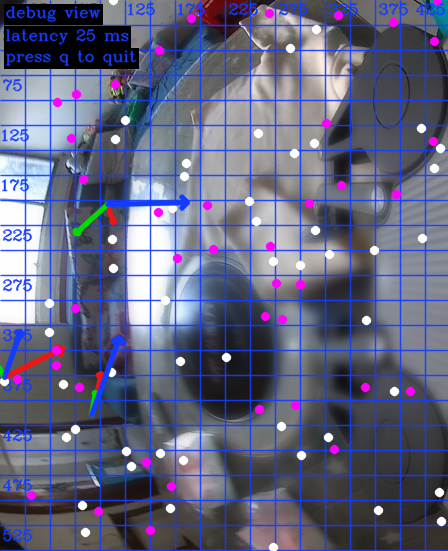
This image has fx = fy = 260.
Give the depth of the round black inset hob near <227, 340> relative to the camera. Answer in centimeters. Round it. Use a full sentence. The camera is separated from the round black inset hob near <227, 340> by 33 centimetres.
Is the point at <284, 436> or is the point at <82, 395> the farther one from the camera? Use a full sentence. Between the point at <284, 436> and the point at <82, 395>, the more distant from the lens is the point at <82, 395>.
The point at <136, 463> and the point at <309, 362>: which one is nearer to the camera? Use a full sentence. In this photo, of the point at <136, 463> and the point at <309, 362>, the one closer to the camera is the point at <309, 362>.
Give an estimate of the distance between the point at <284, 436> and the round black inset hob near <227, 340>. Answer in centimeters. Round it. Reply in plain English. Straight-line distance, the point at <284, 436> to the round black inset hob near <227, 340>: 14 centimetres.
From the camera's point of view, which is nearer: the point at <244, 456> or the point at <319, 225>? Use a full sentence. Of the point at <244, 456> and the point at <319, 225>, the camera is closer to the point at <319, 225>.
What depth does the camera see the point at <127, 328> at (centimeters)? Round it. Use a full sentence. The camera sees the point at <127, 328> at a depth of 137 centimetres.
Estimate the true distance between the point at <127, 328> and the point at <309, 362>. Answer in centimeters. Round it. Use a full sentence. As the crow flies, the point at <127, 328> to the point at <309, 362> is 137 centimetres.
